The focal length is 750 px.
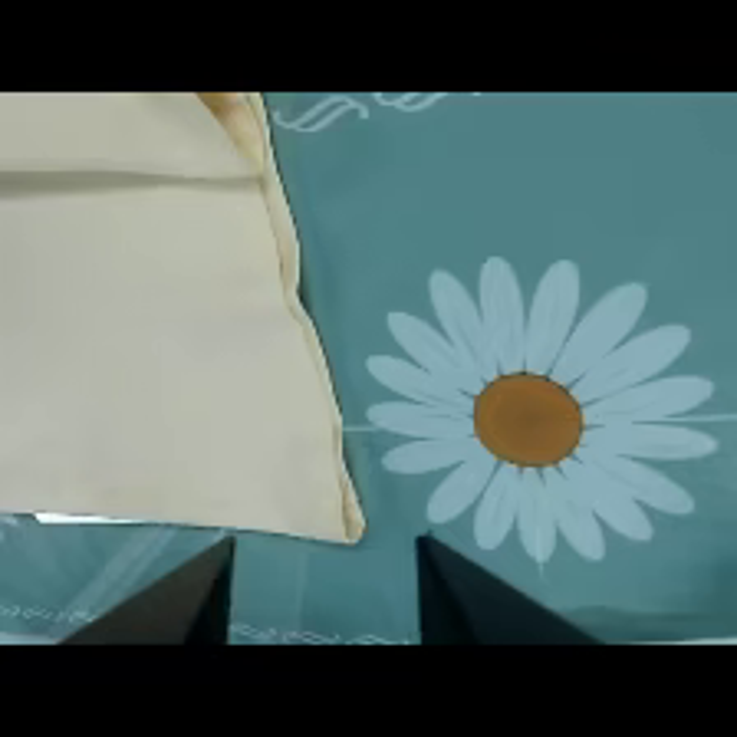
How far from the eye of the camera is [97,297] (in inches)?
12.47

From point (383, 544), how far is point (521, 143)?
17.4 cm

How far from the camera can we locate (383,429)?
0.984ft

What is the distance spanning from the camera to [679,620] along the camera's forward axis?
0.293 metres

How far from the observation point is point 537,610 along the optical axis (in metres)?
0.147

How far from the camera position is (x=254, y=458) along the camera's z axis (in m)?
0.329

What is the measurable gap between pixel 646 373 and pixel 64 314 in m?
0.234

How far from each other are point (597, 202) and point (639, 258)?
0.073ft

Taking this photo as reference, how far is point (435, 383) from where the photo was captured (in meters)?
0.282

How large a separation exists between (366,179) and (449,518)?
14.0 centimetres

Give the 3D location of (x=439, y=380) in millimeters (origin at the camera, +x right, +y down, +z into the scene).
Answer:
(45, -11, 281)

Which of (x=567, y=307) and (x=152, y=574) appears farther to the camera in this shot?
(x=152, y=574)

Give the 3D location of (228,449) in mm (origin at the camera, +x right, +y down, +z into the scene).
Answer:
(-40, 17, 332)

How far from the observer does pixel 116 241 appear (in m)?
0.300

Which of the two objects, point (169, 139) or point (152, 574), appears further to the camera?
point (152, 574)

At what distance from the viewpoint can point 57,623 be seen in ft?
1.421

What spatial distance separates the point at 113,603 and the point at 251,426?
0.153m

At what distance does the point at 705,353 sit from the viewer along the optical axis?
0.243 m

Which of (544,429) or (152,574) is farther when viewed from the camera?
(152,574)

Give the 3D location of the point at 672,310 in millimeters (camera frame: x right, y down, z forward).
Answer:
(112, -32, 240)

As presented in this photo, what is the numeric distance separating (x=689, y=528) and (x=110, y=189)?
25.0 centimetres
